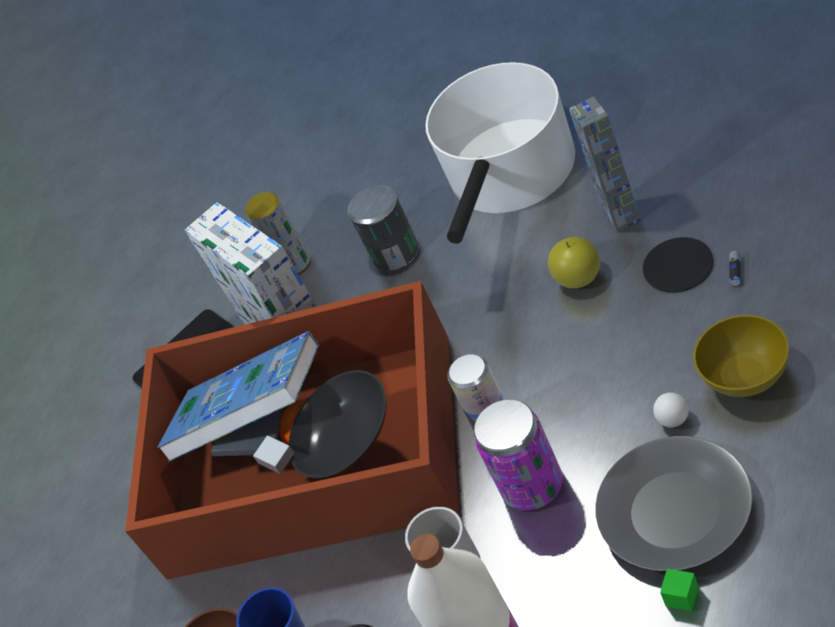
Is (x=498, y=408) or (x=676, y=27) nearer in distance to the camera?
(x=498, y=408)

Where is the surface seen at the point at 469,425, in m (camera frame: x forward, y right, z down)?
(1.962, 0.068, 0.147)

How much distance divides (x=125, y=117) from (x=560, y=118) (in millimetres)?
882

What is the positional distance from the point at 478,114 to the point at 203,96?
1.883ft

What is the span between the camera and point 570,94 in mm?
2314

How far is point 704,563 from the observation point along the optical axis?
1.72m

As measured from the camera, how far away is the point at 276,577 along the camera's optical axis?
6.248 ft

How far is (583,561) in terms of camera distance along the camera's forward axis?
5.827 ft

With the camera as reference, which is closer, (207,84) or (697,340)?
(697,340)

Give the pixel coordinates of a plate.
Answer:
(673, 503)

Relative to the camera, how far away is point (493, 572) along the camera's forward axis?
5.924ft

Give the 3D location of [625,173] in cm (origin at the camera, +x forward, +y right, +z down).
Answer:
(202.8, 28.1, -18.9)

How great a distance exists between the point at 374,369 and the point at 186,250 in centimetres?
46.0

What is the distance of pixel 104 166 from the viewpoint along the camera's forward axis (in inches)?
101.55

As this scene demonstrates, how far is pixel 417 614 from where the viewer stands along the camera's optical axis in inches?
59.91

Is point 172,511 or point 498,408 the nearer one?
point 498,408

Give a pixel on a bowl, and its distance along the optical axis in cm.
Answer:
[741,355], 188.8 cm

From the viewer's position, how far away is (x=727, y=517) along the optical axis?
5.712 feet

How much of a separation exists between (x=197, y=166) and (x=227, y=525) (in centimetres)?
81.6
